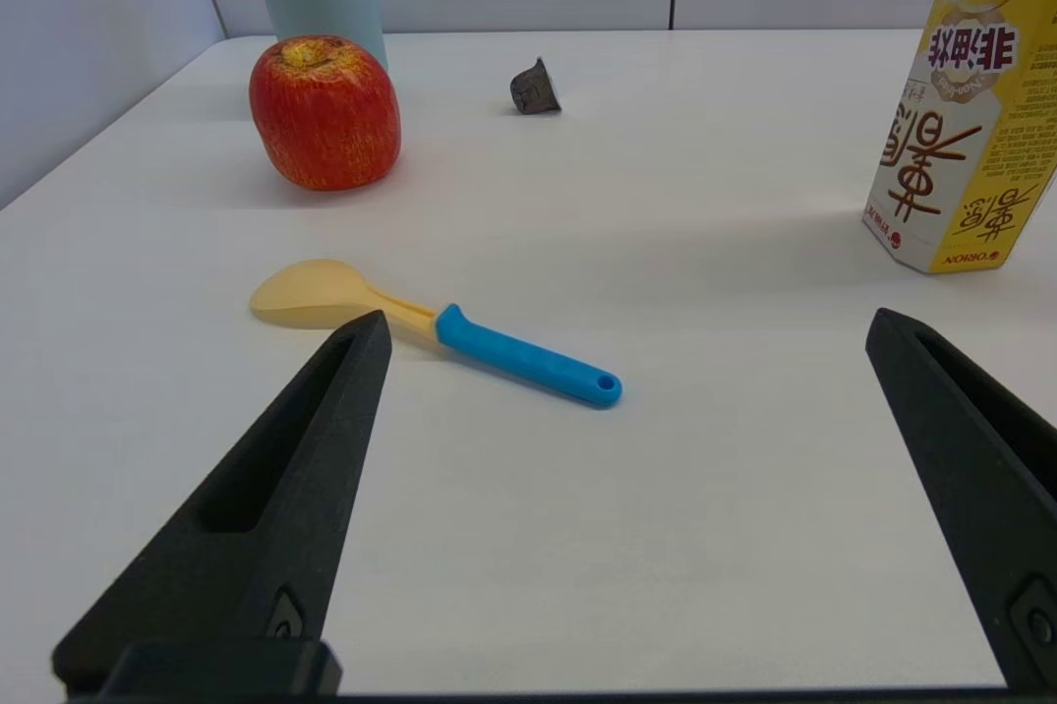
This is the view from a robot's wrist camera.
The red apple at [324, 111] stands 7 cm high.
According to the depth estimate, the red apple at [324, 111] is 32 cm from the camera.
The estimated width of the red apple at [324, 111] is 7 cm.
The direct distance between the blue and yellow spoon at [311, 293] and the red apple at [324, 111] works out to 11 cm.
